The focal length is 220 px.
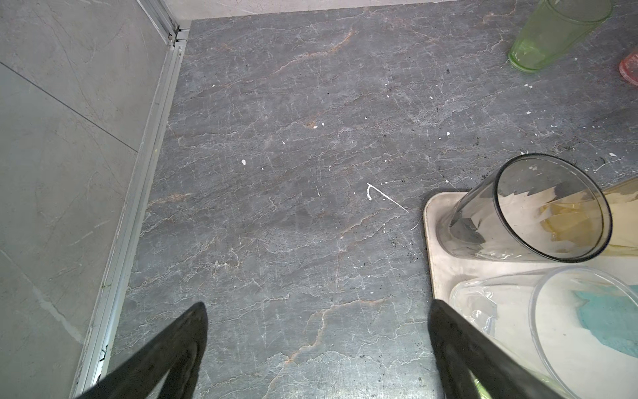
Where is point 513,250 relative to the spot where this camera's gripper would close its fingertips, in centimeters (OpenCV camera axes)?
(15.9, -0.4, 8.7)

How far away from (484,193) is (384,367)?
0.218 m

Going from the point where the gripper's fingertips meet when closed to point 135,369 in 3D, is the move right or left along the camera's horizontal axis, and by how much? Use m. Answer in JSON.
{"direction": "left", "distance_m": 0.050}

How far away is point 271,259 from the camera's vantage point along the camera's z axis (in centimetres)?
31.2

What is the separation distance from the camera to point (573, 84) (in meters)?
0.376

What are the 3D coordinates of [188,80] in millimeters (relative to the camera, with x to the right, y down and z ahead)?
(-250, -195, 429)

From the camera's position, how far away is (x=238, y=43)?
453 millimetres

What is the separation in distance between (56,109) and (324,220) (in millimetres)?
397

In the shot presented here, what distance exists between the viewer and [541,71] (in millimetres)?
389

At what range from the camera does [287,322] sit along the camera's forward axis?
0.286m

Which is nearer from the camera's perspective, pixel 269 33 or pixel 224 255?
pixel 224 255

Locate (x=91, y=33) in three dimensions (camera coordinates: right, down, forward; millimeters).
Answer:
(-363, -231, 354)

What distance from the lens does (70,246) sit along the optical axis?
1.050 ft

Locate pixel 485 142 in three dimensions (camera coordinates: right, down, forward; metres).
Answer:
(0.262, -0.069, 0.351)

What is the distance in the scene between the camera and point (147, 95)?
1.502 ft

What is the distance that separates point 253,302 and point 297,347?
0.077 meters

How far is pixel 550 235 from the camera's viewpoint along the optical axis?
0.213 metres

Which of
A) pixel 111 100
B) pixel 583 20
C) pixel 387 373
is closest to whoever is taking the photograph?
pixel 387 373

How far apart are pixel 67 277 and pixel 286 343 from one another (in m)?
0.323

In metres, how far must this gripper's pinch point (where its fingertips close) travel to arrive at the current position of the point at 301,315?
0.219

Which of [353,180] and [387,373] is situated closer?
[387,373]

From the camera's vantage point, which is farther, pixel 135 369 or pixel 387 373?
pixel 387 373

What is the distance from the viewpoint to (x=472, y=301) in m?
0.241

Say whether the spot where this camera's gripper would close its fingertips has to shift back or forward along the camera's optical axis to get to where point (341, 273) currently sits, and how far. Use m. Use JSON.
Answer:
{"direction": "forward", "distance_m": 0.207}

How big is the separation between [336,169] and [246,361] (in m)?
0.266

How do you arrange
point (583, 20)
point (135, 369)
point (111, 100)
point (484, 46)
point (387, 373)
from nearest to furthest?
point (135, 369) < point (387, 373) < point (583, 20) < point (111, 100) < point (484, 46)

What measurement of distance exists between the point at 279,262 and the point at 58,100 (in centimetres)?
37.3
